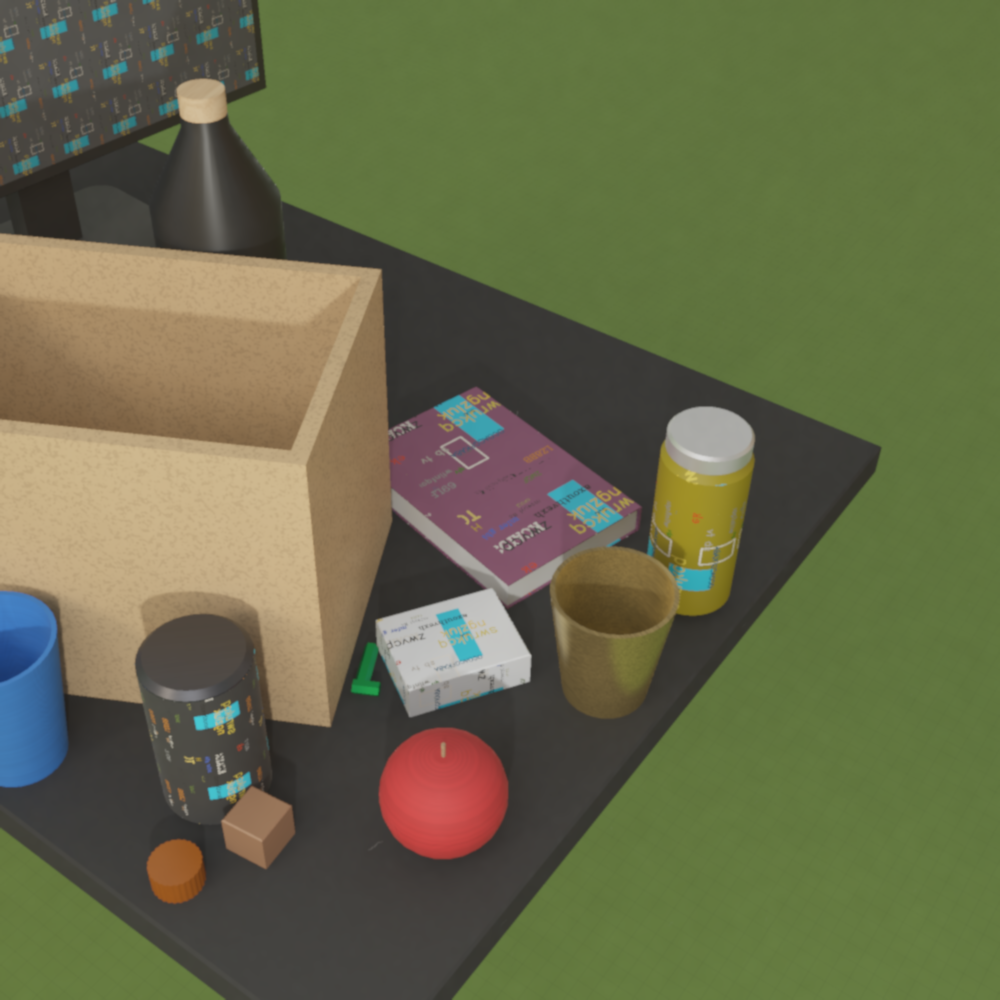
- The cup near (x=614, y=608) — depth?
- ~907 mm
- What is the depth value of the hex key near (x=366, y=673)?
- ~905 mm
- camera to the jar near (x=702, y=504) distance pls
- ~887 mm
